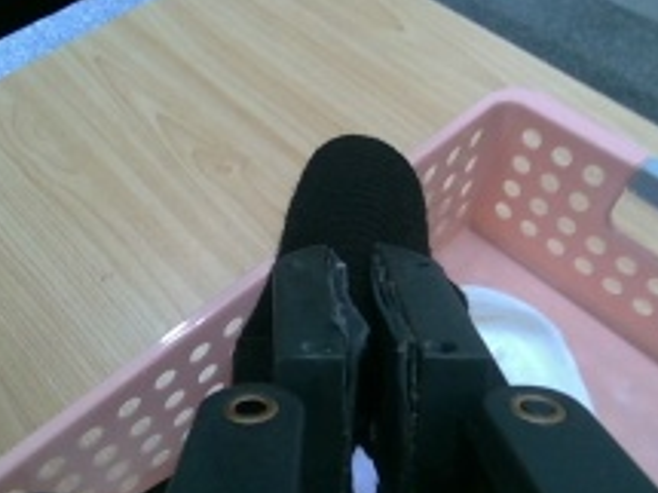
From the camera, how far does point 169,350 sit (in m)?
0.216

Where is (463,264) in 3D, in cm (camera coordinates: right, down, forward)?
(6.5, 0.9, 33.1)

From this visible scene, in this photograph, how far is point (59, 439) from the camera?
0.656ft

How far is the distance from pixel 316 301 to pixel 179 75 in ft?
1.198

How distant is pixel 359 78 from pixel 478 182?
0.132 metres

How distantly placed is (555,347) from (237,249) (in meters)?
0.158

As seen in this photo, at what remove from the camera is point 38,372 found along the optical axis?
29.9 centimetres

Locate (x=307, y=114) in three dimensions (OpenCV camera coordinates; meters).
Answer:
(-0.013, -0.078, 0.398)

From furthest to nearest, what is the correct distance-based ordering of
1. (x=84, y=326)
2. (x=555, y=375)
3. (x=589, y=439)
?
1. (x=84, y=326)
2. (x=555, y=375)
3. (x=589, y=439)

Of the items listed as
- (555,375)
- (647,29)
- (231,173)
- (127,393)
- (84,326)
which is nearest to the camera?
(127,393)

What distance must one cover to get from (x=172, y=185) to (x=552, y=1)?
134.5cm

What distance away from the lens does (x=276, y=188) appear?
0.363 meters

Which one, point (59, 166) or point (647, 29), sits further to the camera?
point (647, 29)

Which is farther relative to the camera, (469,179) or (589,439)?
(469,179)

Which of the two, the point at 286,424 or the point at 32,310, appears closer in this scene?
the point at 286,424

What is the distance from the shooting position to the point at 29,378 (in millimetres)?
298

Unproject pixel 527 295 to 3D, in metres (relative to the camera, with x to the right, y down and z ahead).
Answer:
(0.094, 0.023, 0.322)

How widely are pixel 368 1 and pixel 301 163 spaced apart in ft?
0.513

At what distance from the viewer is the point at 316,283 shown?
90mm

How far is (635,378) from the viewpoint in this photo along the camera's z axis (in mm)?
297

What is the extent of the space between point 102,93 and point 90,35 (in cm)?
6.3

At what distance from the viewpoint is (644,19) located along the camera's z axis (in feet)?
4.709

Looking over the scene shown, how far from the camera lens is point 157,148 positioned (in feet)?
1.250
